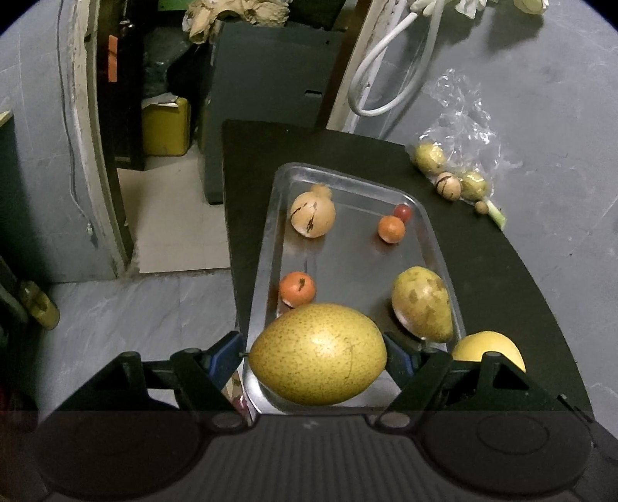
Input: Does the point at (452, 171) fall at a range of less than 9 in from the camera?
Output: no
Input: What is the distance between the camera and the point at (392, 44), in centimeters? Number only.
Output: 55.8
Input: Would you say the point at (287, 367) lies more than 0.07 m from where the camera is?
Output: yes
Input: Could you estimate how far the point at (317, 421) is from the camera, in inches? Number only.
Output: 2.3
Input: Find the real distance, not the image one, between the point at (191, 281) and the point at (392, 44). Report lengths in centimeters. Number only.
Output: 106.4
